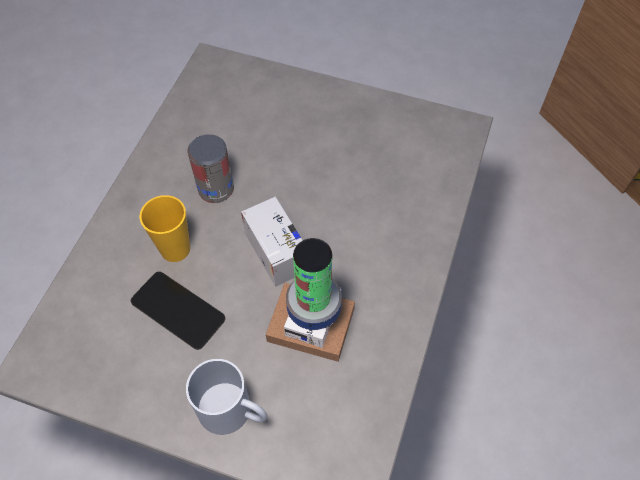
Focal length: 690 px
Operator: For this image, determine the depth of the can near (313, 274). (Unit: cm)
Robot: About 91.6 centimeters.
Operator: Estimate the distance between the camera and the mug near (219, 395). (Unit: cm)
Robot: About 105.8 centimeters.
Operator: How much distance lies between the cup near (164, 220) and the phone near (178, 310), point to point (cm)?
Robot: About 15.6 centimeters.
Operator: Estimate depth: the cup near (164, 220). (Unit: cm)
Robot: About 116.4 centimeters.
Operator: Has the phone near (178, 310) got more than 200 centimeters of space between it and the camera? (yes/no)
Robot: No.
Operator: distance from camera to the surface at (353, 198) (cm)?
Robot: About 125.1 centimeters.
